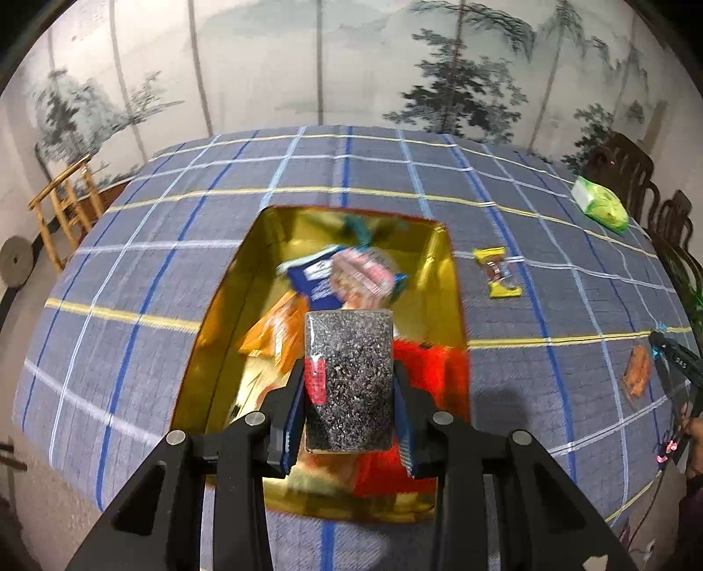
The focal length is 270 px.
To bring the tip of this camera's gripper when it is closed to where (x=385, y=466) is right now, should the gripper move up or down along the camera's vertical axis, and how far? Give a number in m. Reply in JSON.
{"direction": "down", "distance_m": 0.065}

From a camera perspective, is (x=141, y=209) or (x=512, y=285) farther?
(x=141, y=209)

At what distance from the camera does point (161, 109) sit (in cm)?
78.1

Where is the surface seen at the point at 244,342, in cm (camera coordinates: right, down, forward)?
(-8.2, 3.5, 19.8)

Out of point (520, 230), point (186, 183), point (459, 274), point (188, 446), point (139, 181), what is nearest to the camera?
point (188, 446)

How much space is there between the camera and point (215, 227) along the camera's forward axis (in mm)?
299

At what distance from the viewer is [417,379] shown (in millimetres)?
178

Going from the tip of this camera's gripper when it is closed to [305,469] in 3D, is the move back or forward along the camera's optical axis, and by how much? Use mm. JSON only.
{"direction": "forward", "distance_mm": 21}

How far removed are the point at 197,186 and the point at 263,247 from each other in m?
0.238

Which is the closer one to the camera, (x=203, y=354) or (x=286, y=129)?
(x=203, y=354)

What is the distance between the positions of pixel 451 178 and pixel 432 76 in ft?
2.428

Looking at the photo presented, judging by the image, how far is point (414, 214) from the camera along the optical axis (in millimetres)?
318

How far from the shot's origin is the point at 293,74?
745 mm

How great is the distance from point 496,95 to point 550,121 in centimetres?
34.4

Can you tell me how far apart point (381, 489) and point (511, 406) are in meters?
0.127

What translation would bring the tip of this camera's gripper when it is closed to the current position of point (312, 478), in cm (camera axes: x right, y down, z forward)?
(-2.5, 8.7, 2.2)

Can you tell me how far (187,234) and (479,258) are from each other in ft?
1.142

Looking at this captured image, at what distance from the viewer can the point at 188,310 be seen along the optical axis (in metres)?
0.229

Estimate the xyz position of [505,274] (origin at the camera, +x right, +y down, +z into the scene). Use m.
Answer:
(0.156, -0.024, 0.240)

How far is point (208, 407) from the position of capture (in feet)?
0.556

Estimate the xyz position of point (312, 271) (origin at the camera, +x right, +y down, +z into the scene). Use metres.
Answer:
(-0.033, -0.024, 0.234)

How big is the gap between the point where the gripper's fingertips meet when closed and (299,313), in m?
0.075

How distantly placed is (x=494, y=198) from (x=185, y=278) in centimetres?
43.7

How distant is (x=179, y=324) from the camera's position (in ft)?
0.719

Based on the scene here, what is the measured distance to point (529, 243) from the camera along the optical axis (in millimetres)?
301

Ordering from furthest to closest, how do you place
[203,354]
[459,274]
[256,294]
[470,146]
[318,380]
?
[470,146]
[459,274]
[256,294]
[203,354]
[318,380]

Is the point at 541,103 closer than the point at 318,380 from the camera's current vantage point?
No
